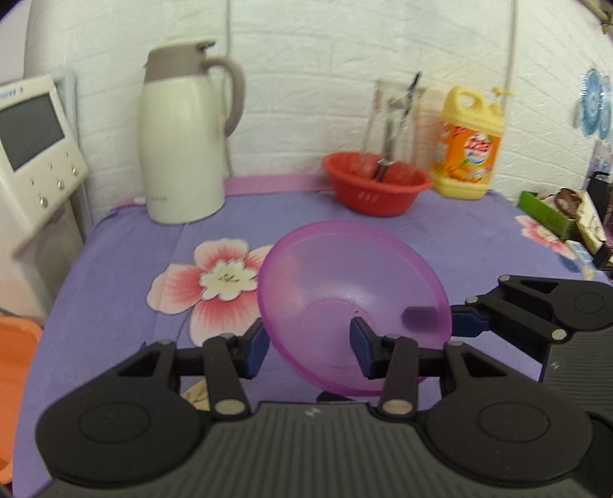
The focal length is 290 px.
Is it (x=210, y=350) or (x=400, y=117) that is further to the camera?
(x=400, y=117)

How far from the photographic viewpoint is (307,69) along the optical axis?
1.405 feet

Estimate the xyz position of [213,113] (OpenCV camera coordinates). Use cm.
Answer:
(-13.9, -19.1, 33.4)

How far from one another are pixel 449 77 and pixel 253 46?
1.368 feet

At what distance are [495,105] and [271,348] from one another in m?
0.623

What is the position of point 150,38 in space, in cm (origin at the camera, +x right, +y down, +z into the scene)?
(-27.6, -35.9, 30.9)

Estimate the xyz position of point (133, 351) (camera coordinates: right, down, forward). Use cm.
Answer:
(-15.8, 8.4, 20.0)

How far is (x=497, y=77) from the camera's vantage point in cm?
50.9

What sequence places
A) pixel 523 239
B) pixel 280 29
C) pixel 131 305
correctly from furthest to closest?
pixel 523 239 → pixel 280 29 → pixel 131 305

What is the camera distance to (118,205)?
0.400 meters

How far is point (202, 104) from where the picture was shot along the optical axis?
31.7 centimetres

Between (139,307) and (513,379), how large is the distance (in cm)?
29.5

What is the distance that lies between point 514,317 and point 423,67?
559mm

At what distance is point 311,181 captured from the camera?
1.713 feet

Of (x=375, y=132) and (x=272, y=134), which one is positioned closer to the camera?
(x=375, y=132)

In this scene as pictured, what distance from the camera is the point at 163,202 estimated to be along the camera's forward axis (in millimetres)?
358

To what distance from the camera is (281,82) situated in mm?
431

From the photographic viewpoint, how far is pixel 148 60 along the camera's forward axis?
26.9cm

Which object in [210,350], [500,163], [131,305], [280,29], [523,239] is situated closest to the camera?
[210,350]

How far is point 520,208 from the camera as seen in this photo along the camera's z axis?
781mm

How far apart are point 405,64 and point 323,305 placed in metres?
0.533

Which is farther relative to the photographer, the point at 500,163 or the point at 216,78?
the point at 500,163

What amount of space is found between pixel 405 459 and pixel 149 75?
435 millimetres
